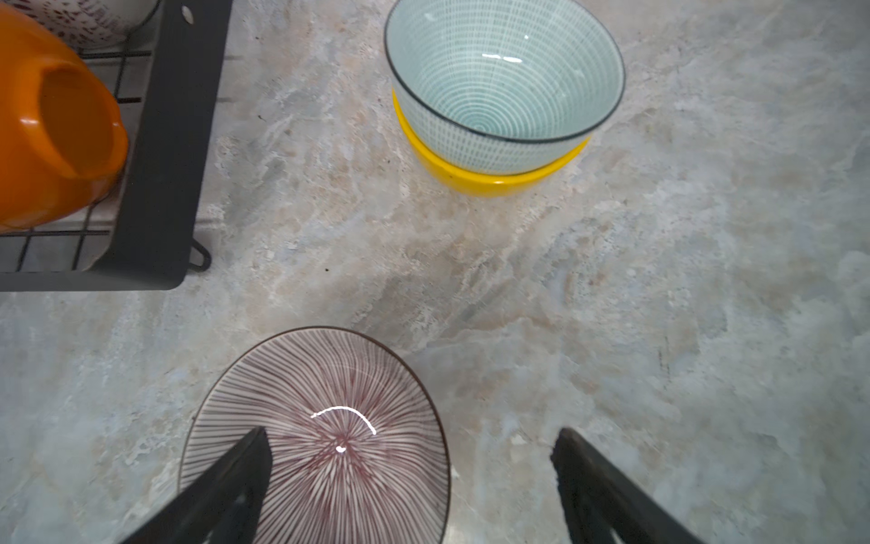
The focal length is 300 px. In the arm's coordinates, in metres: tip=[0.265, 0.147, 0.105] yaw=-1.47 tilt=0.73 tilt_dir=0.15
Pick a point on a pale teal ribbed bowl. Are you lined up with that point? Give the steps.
Pale teal ribbed bowl: at (503, 70)
Where the gripper would land if it went straight down: (424, 403)
Offset right in the picture: about 0.050 m
Offset up in the picture: about 0.185 m
Picture right, in the arm's axes = (cos(yaw), sin(yaw)) = (cos(-1.47), sin(-1.47)) = (0.101, -0.995)
Picture up, in the arm's axes = (-sin(yaw), cos(yaw)) = (0.995, 0.101)
Move = offset right * picture right + offset up * picture up = 0.050 * (0.101, -0.995) + 0.185 * (0.995, 0.101) = (0.189, -0.031) m
New position = tip + move = (0.265, 0.147) + (0.189, -0.031) = (0.454, 0.116) m
Distance to move = sqrt(0.189^2 + (-0.031)^2) = 0.192 m
Lined up (within 0.02 m)? 0.192 >= 0.02, so no
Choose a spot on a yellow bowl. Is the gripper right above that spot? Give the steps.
Yellow bowl: at (490, 182)
Where the gripper would land if it went straight down: (424, 403)
Offset right in the picture: about 0.034 m
Offset up in the picture: about 0.105 m
Picture right, in the arm's axes = (cos(yaw), sin(yaw)) = (cos(-1.47), sin(-1.47)) = (0.101, -0.995)
Picture up, in the arm's axes = (-sin(yaw), cos(yaw)) = (0.995, 0.101)
Move = offset right * picture right + offset up * picture up = 0.034 * (0.101, -0.995) + 0.105 * (0.995, 0.101) = (0.108, -0.023) m
New position = tip + move = (0.265, 0.147) + (0.108, -0.023) = (0.373, 0.124) m
Distance to move = sqrt(0.108^2 + (-0.023)^2) = 0.110 m
Lined up (within 0.02 m)? 0.110 >= 0.02, so no
